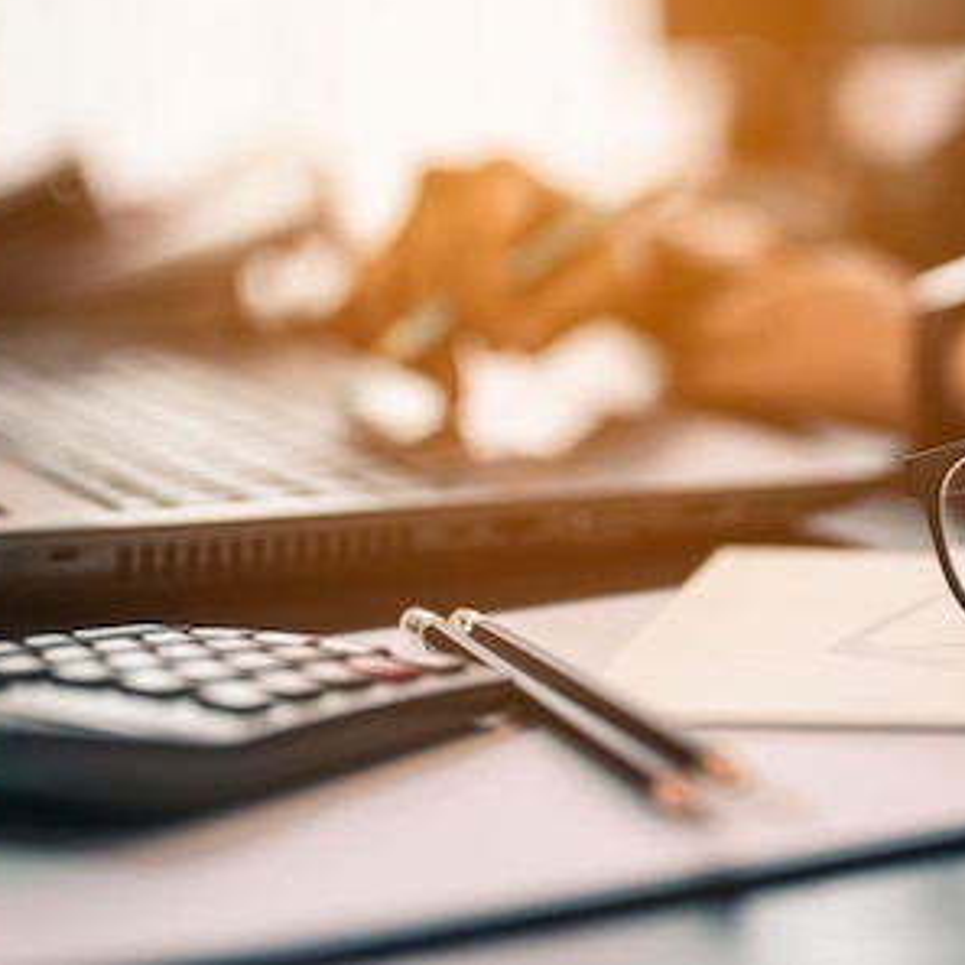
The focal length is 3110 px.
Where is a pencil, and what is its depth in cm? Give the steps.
Pixel: (566, 719)
Edge pixels: (404, 609), (700, 810)
Apparent span = √((700 - 404)² + (810 - 609)²) = 358 px
Real span ≈ 6.5 cm
Depth = focal length · real span / apparent span = 3110 · 6.5 / 358 = 56.5 cm
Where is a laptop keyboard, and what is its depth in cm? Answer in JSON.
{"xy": [157, 427], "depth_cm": 90.7}
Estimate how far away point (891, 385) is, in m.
1.069
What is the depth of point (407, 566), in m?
0.755
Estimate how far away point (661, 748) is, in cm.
55.7
